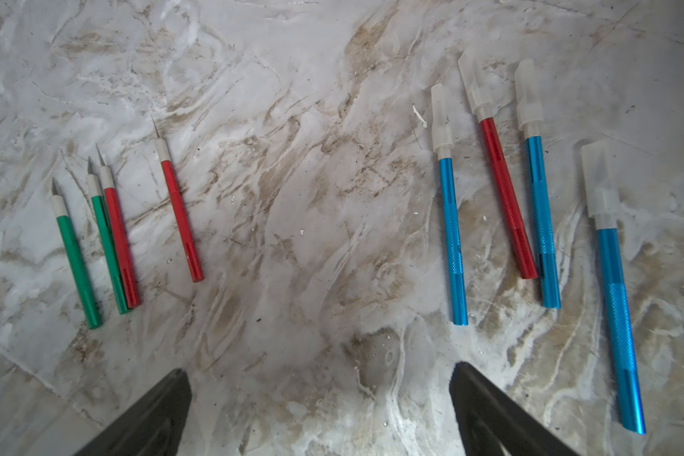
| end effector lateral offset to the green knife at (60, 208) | Left by 8.3 inches. |
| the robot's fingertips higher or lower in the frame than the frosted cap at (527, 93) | Lower. |
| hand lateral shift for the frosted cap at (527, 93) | Right by 5.3 inches. |
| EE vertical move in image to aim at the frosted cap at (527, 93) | Up. |
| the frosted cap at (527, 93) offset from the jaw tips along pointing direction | 4.8 inches. |
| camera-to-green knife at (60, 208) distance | 8.5 inches. |
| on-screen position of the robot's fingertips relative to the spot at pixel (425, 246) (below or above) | Below. |
